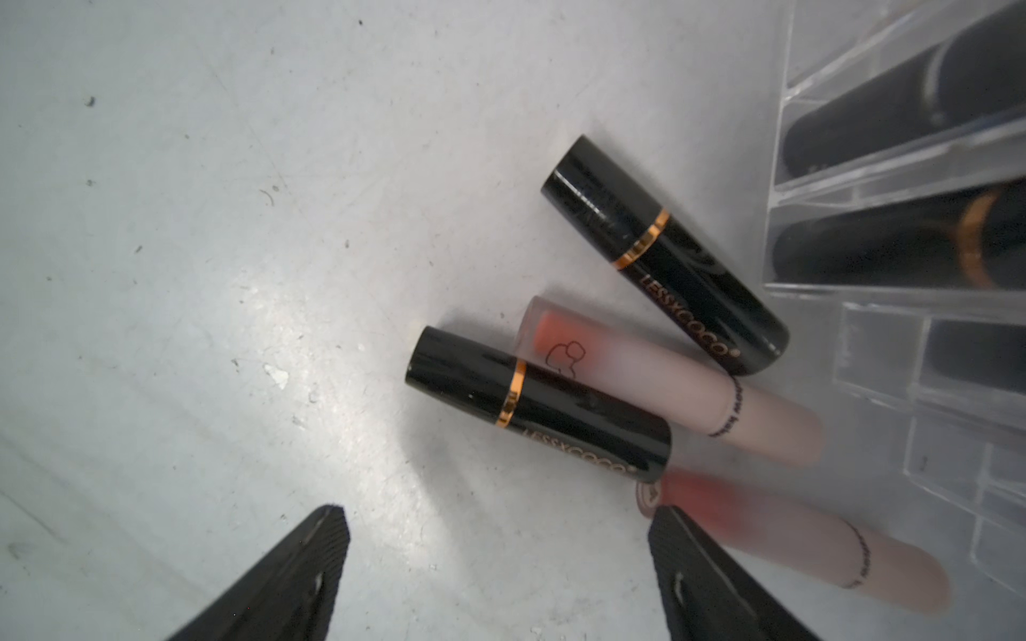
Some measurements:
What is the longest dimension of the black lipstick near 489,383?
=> 0.079 m
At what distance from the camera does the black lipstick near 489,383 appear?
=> 0.101 m
